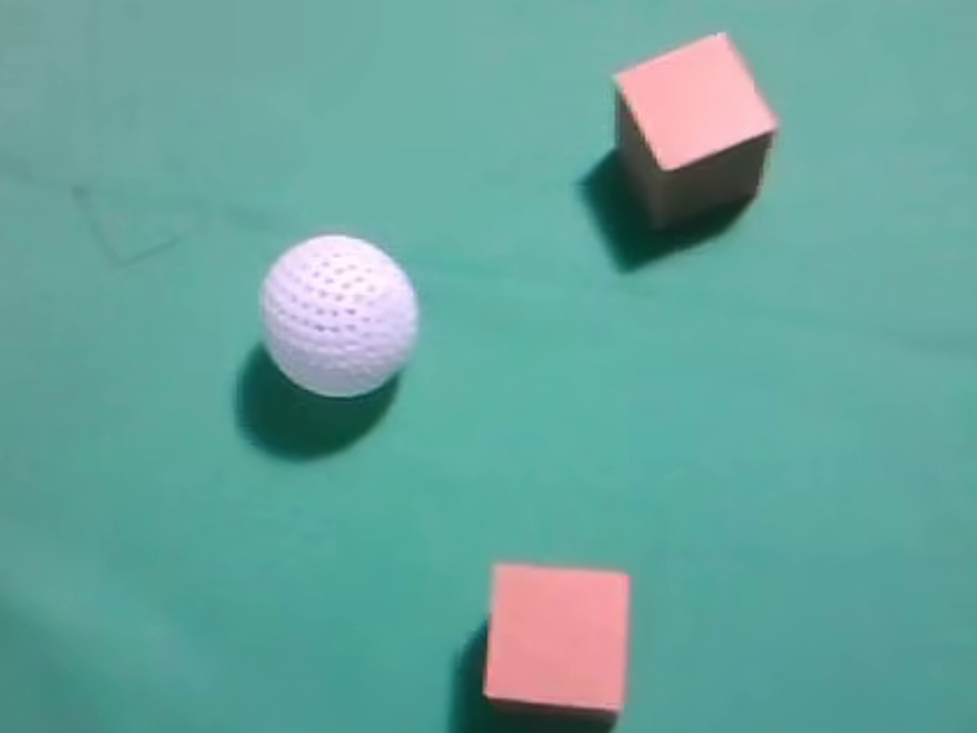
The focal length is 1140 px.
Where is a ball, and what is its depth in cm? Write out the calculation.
Position in the image: (335, 314)
Edge pixels: (339, 235), (339, 397)
Apparent span = 397 − 235 = 162 px
True span ≈ 4.2 cm
Depth = focal length × true span ÷ apparent span = 1140 × 4.2 ÷ 162 = 29.6 cm
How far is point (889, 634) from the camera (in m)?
0.283
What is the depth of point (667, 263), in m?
0.320
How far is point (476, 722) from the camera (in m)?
0.285
